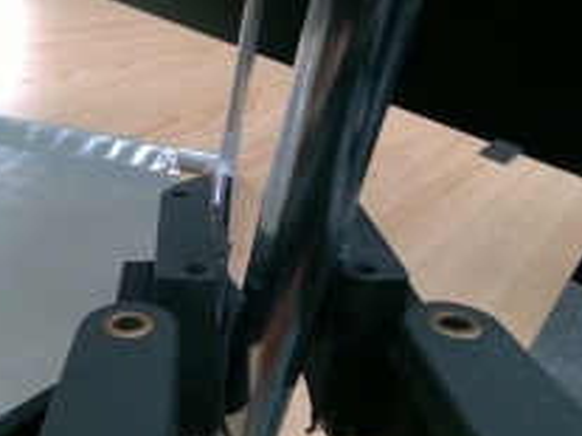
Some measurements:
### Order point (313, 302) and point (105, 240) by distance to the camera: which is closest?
Point (313, 302).

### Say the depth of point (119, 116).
0.397 m.

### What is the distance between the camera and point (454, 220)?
0.374 m.

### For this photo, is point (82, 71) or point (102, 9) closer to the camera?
Point (82, 71).

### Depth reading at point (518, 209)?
0.412 m.

